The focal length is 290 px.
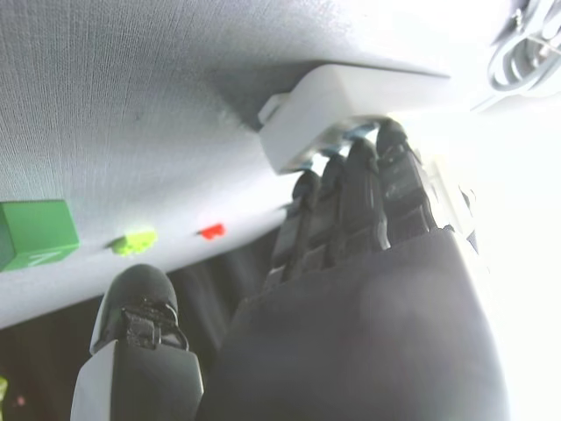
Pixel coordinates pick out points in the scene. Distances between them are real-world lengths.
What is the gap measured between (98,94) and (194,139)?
0.201ft

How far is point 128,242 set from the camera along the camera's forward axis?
0.303 meters

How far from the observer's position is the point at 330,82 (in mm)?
138

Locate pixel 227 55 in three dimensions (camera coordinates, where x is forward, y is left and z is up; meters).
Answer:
(0.111, 0.028, 0.065)

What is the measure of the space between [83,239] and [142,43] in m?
0.228

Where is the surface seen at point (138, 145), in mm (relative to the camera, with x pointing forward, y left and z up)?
(147, 82, 40)

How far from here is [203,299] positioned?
2.824ft

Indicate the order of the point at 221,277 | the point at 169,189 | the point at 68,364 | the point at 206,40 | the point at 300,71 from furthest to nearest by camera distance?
the point at 221,277, the point at 68,364, the point at 169,189, the point at 300,71, the point at 206,40

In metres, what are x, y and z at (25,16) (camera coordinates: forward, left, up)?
(0.069, 0.068, 0.052)

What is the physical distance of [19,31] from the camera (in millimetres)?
71

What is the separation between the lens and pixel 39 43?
77 mm

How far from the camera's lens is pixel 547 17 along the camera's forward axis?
0.470ft

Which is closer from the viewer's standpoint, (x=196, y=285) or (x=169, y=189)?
(x=169, y=189)

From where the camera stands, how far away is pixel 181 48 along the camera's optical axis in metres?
0.099

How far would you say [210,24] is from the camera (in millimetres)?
94

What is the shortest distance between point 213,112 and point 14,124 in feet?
0.252

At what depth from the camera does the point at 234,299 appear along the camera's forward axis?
0.901 metres

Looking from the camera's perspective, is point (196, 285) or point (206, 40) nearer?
point (206, 40)

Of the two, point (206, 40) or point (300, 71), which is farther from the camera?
point (300, 71)

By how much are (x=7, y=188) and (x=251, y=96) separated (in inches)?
4.92

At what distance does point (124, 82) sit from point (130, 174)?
0.083m

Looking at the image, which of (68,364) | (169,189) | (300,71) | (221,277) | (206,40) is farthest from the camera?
(221,277)
